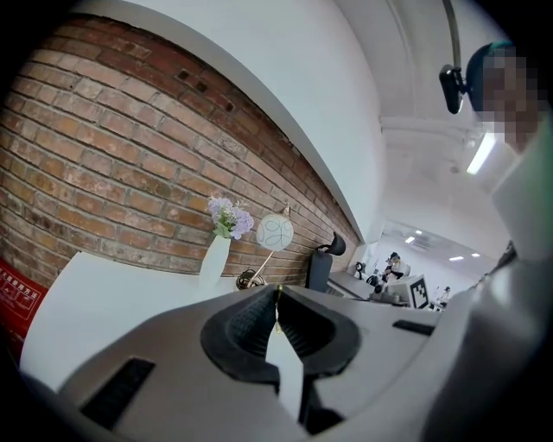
estimated depth of point column 272, row 183 (millimetres) ... 589
point column 393, row 201 minus point column 287, row 173 depth (millimetres) ... 1702
point column 371, row 191 depth estimate (millimetres) ... 1436
camera range to point column 395, row 231 (millimetres) ... 3135
nearest pick (point column 160, row 233, point column 237, row 270) ... point column 160, row 233
